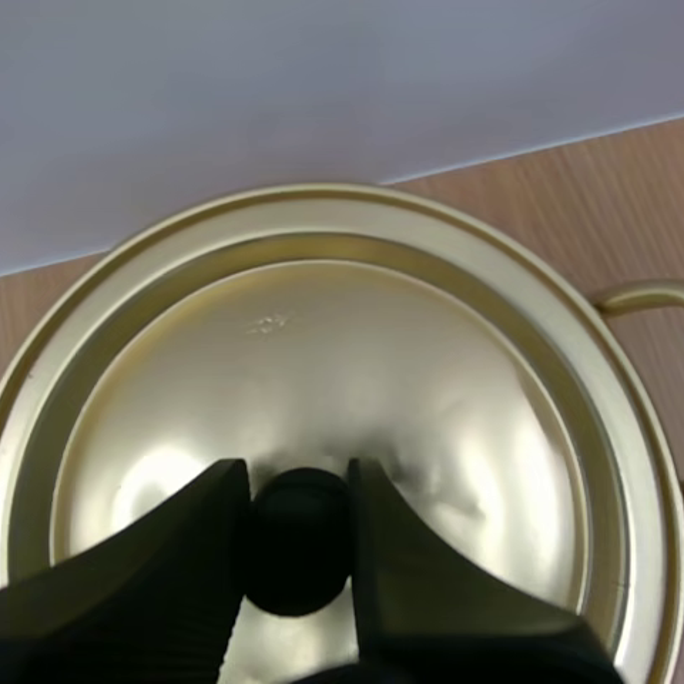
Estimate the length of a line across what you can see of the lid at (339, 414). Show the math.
Physical span ≈ 16.0 cm
Opposite edges: (7, 374), (665, 454)
Apparent span = √((665 - 7)² + (454 - 374)²) = 663 px
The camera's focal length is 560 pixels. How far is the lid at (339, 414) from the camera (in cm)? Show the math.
Distance from the camera = focal length × physical span / apparent span = 560 × 16.0 / 663 = 13.5 cm
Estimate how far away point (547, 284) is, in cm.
13.4
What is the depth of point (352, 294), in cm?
14.3
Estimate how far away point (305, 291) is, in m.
0.144
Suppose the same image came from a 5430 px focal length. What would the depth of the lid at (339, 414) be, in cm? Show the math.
Distance from the camera = focal length × physical span / apparent span = 5430 × 16.0 / 663 = 131.0 cm
